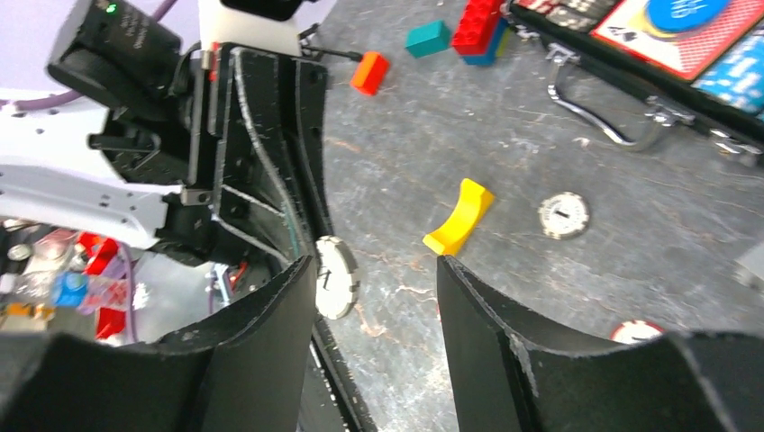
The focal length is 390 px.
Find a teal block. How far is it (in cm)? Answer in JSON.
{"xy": [428, 40], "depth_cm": 46.5}
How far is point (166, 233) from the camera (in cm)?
48.8
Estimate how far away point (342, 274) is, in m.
0.18
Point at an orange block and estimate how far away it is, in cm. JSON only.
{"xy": [375, 65], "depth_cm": 51.8}
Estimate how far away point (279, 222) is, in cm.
21.4
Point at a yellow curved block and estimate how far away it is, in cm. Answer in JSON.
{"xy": [444, 240], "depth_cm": 37.8}
